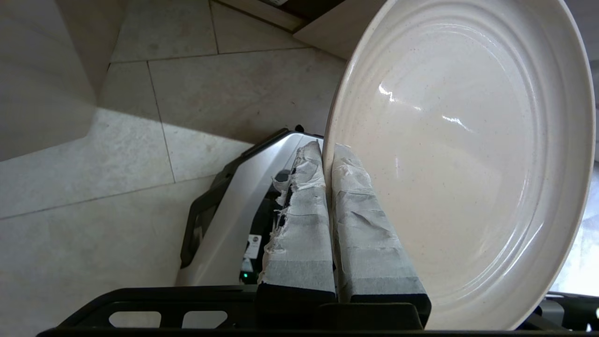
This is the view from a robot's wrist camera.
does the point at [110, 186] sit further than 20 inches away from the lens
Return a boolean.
true
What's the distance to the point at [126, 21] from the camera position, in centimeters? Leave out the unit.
73.2
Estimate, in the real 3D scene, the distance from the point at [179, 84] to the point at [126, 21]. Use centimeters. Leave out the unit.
18.5
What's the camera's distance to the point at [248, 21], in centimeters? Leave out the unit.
83.2
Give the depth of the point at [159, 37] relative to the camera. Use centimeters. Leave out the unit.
76.4
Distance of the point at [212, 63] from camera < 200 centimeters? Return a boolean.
true
